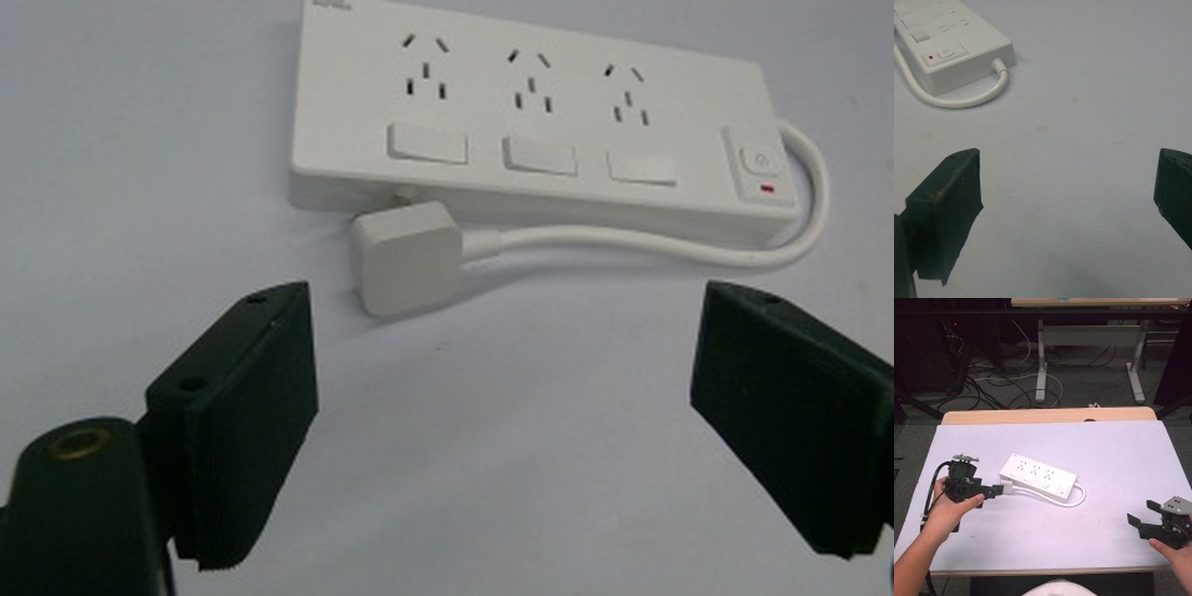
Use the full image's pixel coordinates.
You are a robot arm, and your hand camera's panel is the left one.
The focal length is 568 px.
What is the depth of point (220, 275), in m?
0.199
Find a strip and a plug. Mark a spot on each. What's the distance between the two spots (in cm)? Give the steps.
Strip: at (529, 124), depth ~ 22.3 cm
Plug: at (405, 256), depth ~ 18.6 cm
Gap in the image plane ~ 7.2 cm
Depth gap = 22.3 - 18.6 = 3.7 cm
Distance = sqrt(gap in the image plane**2 + depth gap**2) = sqrt(7.2**2 + 3.7**2) = 8.1 cm
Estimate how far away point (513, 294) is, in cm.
22.2
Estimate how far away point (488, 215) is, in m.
0.222
